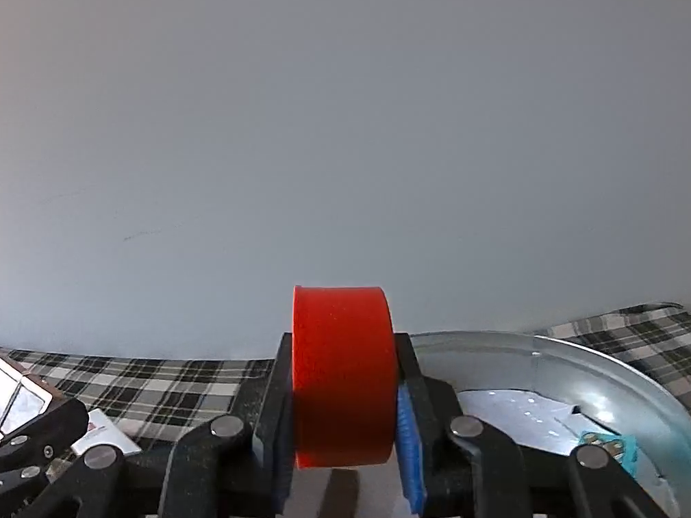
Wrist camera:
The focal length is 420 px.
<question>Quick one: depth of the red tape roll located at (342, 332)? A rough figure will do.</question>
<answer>Somewhere near 4 inches.</answer>
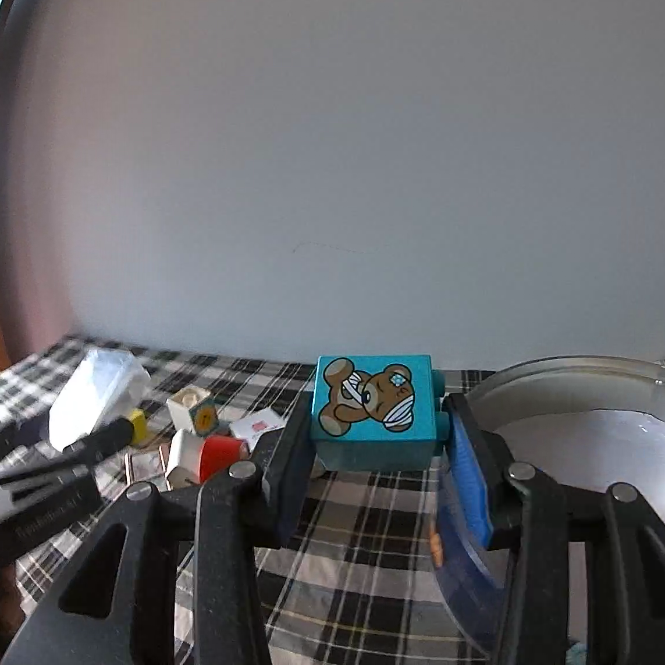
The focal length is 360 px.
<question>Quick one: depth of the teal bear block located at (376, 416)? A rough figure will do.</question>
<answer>Somewhere near 4 inches.</answer>
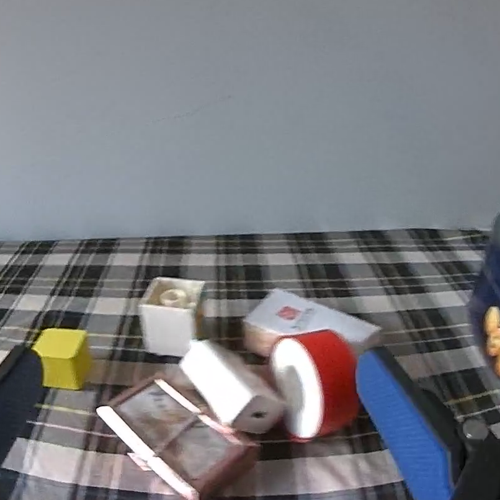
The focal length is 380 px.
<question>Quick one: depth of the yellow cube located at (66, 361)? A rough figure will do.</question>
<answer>Somewhere near 8 inches.</answer>
